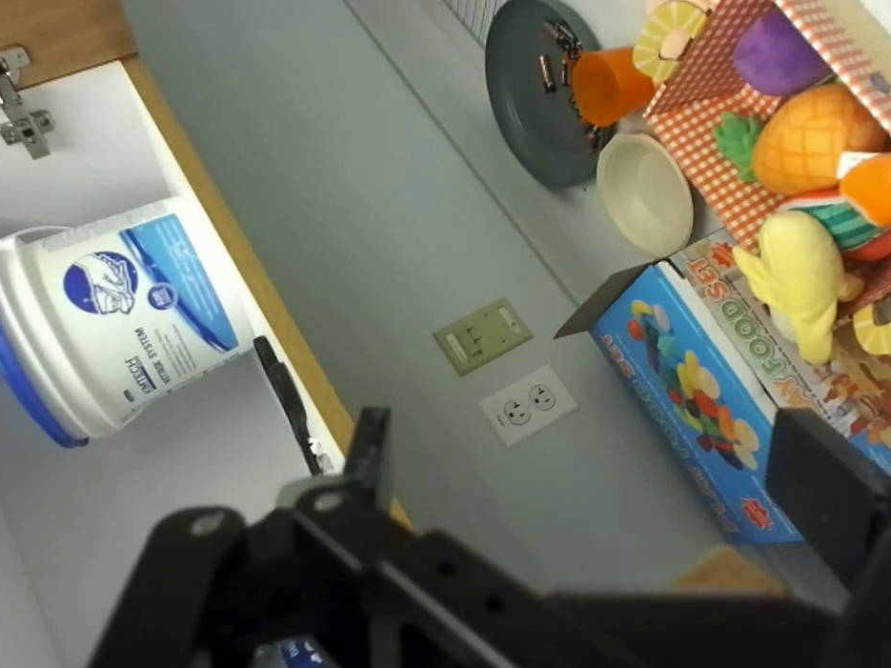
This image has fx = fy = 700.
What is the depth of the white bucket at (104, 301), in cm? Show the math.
Real span ≈ 16.4 cm
Edges: (72, 228), (157, 398)
Apparent span = √((157 - 72)² + (398 - 228)²) = 190 px
Distance from the camera = focal length · real span / apparent span = 700 · 16.4 / 190 = 60.4 cm
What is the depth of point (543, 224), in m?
0.997
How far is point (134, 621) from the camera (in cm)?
8.8
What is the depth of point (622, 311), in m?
0.726
